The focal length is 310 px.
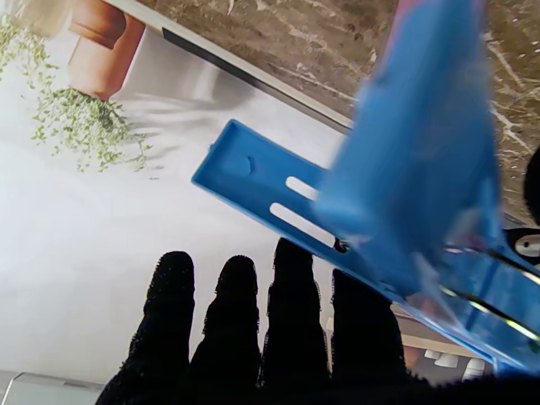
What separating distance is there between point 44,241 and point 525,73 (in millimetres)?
744

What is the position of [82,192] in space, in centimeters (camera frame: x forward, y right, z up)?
(57.4, -33.1, 1.9)

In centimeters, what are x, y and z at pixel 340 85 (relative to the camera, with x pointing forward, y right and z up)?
(49.9, 11.7, 19.3)

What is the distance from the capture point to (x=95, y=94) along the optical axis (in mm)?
560

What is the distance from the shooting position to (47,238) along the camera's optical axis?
0.562 m

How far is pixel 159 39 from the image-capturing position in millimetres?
580

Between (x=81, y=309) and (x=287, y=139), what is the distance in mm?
510

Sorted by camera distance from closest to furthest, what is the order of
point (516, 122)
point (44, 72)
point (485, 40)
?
1. point (485, 40)
2. point (516, 122)
3. point (44, 72)

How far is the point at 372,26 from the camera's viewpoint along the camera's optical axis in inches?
13.46

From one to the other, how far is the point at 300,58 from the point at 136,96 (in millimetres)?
313

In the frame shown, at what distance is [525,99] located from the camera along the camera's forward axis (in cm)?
35.3

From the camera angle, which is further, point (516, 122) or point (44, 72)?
point (44, 72)

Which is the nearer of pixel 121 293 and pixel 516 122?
pixel 516 122

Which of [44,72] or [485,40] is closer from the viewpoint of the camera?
[485,40]

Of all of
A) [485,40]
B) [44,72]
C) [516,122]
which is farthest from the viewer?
[44,72]

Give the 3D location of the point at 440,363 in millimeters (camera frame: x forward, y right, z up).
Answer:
(828, 482, -455)

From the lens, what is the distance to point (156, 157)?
0.605 metres

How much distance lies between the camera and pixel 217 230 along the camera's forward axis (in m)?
0.648

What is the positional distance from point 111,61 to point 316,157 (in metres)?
0.435

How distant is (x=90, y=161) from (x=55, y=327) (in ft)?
0.981

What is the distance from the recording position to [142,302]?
611 mm

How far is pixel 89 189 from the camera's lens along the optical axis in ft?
1.893

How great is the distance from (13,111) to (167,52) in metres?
0.269
